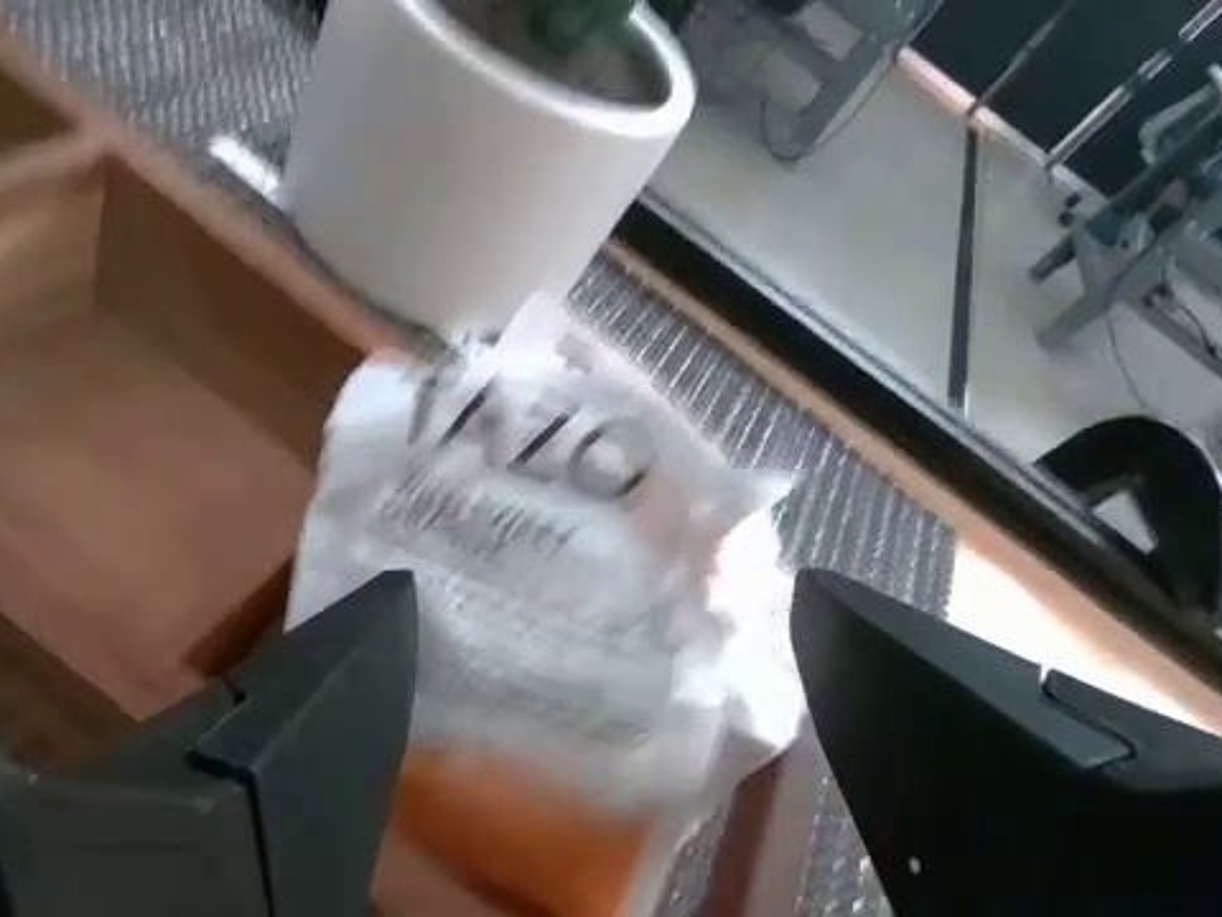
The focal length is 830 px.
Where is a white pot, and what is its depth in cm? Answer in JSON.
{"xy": [467, 169], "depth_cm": 19.6}
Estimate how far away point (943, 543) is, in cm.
29.7
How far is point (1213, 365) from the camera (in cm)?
313.0
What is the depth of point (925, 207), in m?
3.185
